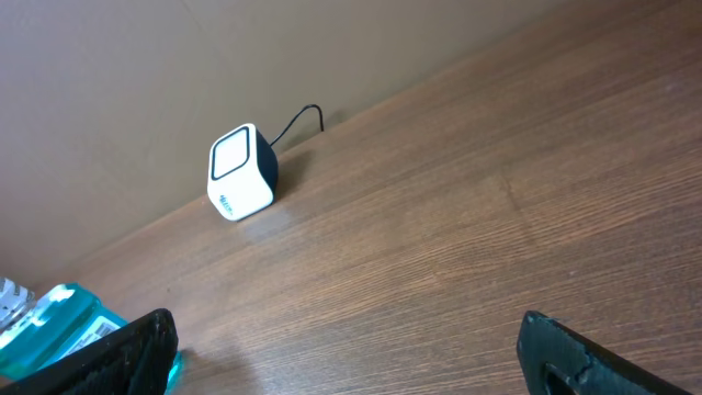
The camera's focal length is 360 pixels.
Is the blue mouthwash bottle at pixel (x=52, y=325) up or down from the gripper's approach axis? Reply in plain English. The gripper should go down.
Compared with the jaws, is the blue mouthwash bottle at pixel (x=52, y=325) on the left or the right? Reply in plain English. I'd say left.
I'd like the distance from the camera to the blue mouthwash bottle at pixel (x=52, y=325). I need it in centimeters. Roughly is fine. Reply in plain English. Depth: 28 centimeters.
